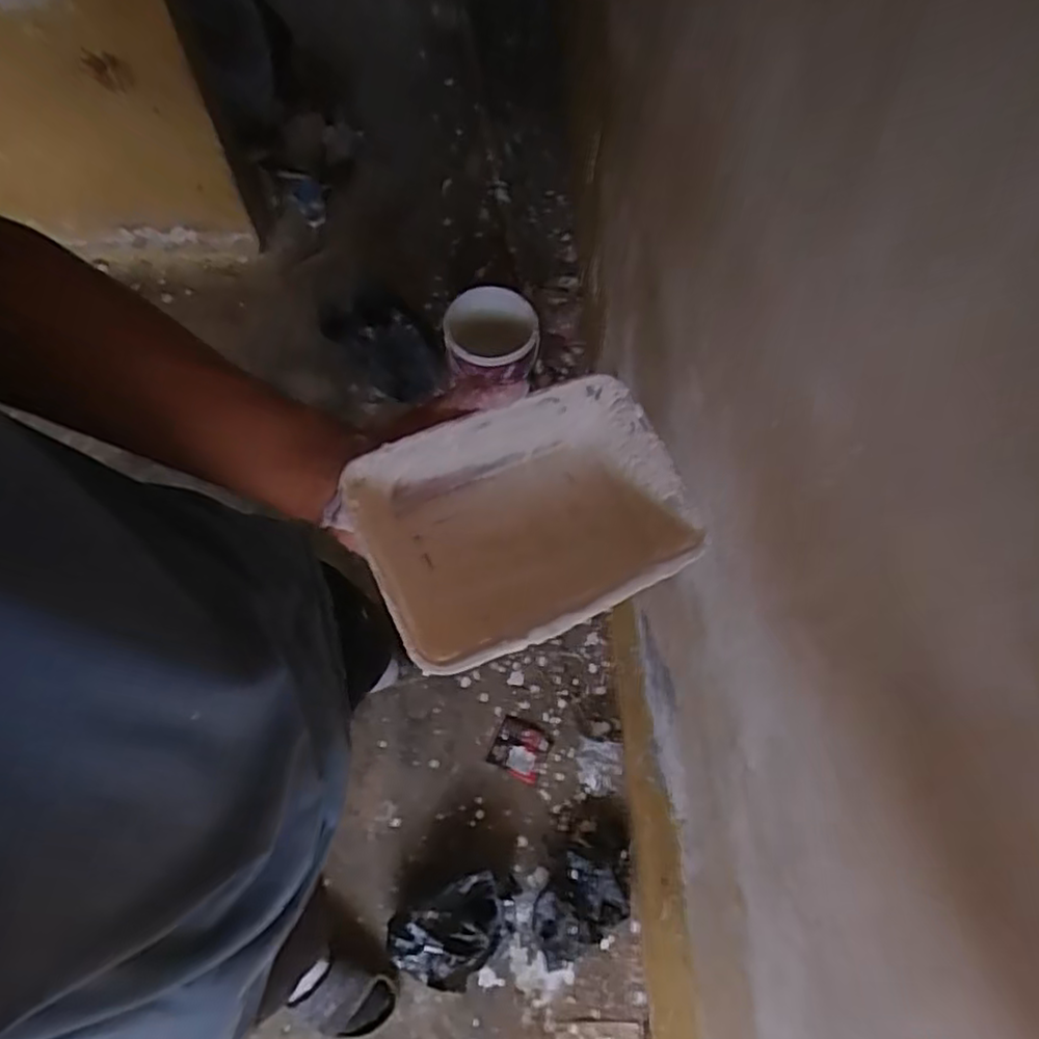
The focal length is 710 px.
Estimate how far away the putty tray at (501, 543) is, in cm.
38.6
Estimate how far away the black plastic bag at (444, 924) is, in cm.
108.1
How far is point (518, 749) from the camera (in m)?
1.225
